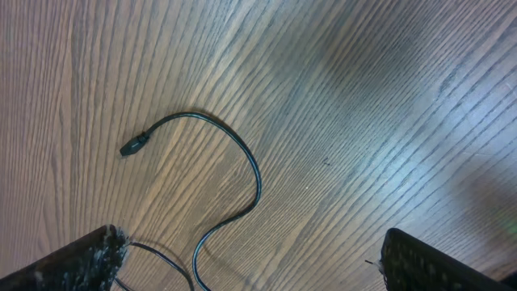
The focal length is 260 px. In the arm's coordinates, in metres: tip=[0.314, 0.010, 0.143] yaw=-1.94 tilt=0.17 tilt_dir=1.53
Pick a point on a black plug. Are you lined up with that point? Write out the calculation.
Black plug: pixel (137, 142)
Spot straight below the gripper: (285, 103)
Offset right in the image ≈ -0.153 m
Offset up in the image ≈ -0.051 m
Image right, in the arm's axes = (cos(yaw), sin(yaw)) = (cos(-1.94), sin(-1.94)) = (-0.361, -0.933)
Image up, in the arm's axes = (-sin(yaw), cos(yaw)) = (0.933, -0.361)
Move = offset right × image right + offset up × image up = -0.153 × (-0.361, -0.933) + (-0.051) × (0.933, -0.361) = (0.008, 0.161) m
New position = tip + move = (0.314, 0.010) + (0.008, 0.161) = (0.322, 0.171) m
Distance to move = √(0.008² + 0.161²) = 0.161 m
Lined up (within 0.02 m)? 0.161 ≥ 0.02, so no
